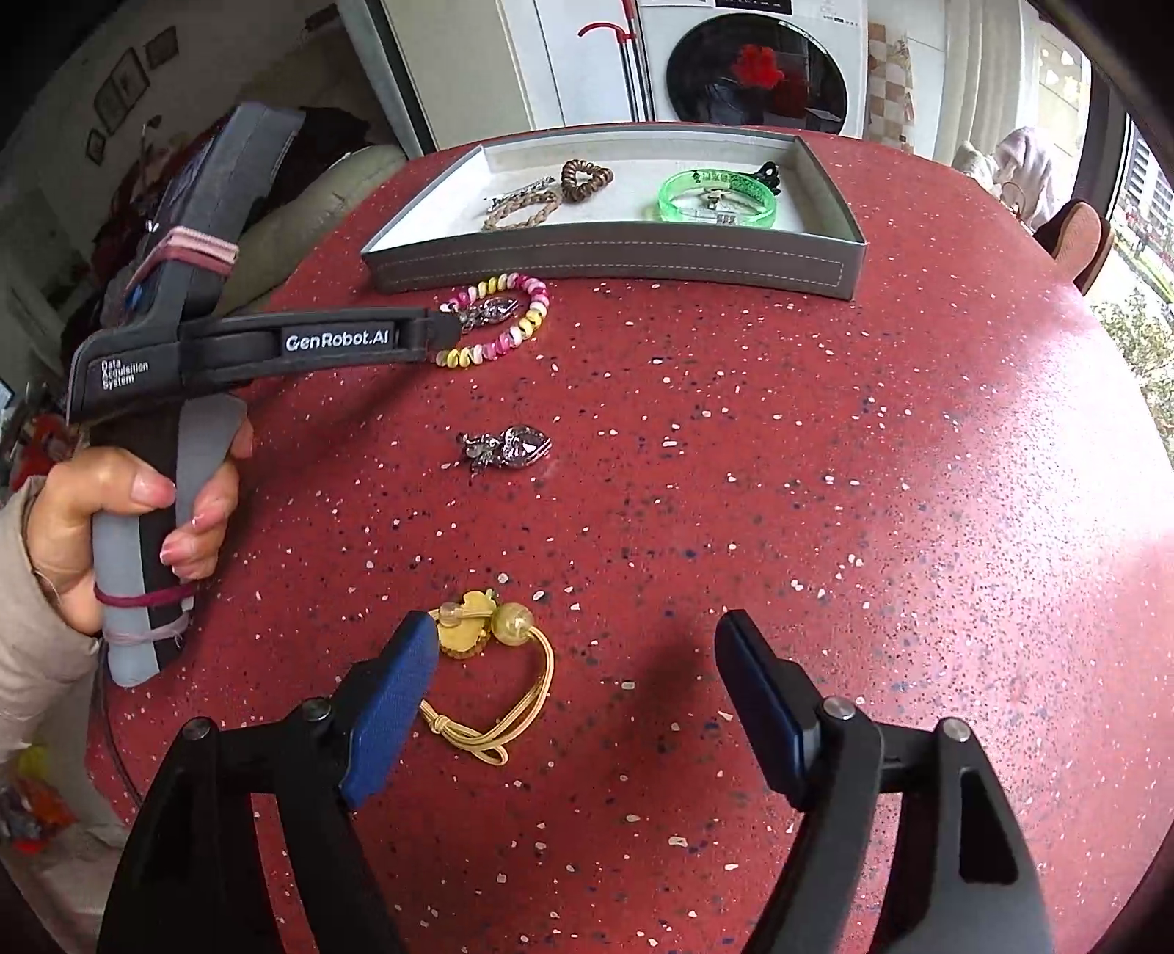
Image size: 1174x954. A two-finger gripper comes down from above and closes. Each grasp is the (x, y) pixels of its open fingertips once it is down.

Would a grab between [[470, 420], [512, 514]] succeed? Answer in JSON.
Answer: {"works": true}

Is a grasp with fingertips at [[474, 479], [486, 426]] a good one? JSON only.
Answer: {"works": true}

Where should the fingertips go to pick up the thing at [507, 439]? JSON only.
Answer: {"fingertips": [[475, 506], [517, 395]]}

